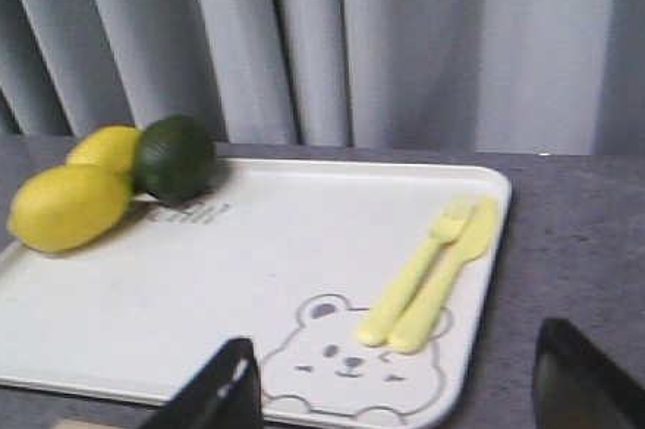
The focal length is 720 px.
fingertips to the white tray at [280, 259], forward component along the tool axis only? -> Something like 382 mm.
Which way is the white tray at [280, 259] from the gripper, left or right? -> For the white tray at [280, 259], it's left.
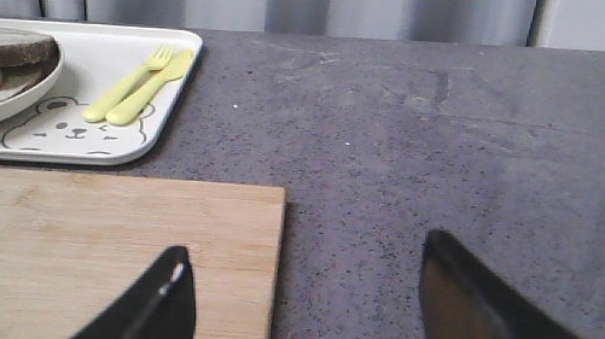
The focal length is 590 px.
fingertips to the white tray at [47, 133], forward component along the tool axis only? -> Something like 365 mm.
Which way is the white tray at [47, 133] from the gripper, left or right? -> For the white tray at [47, 133], it's left.
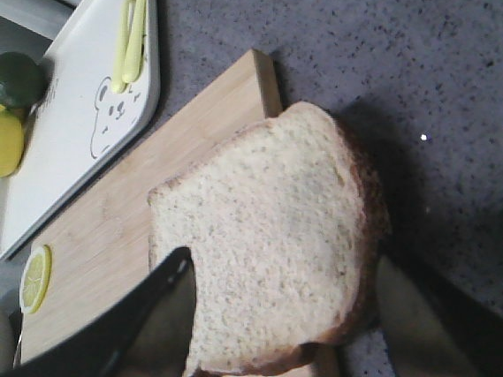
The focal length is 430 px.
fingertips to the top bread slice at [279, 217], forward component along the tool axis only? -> Something like 61 mm.
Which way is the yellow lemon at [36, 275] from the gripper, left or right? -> For the yellow lemon at [36, 275], it's left.
